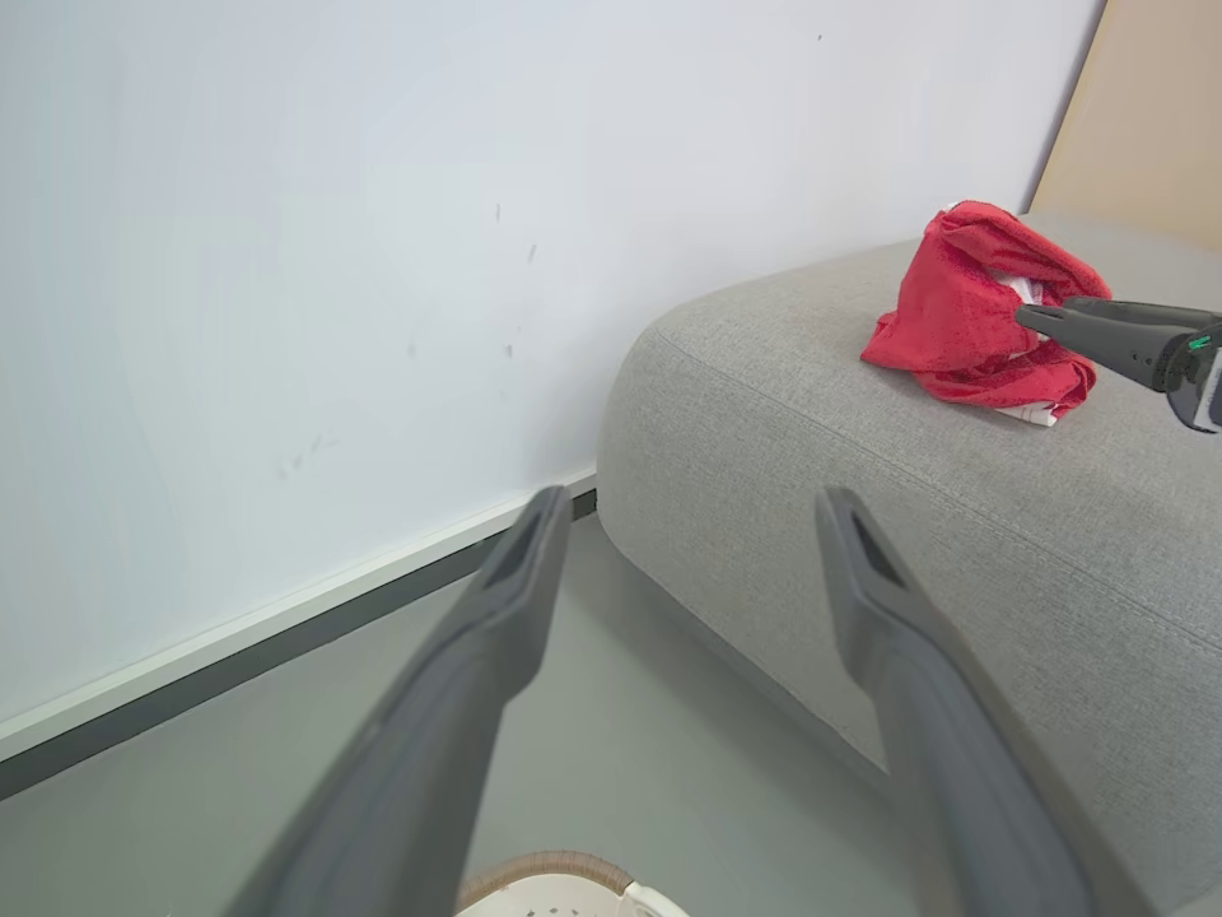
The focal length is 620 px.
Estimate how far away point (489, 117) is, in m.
0.463
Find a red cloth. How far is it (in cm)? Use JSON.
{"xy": [948, 335], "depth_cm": 40.1}
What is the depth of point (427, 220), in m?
0.470
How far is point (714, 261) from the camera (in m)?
0.721
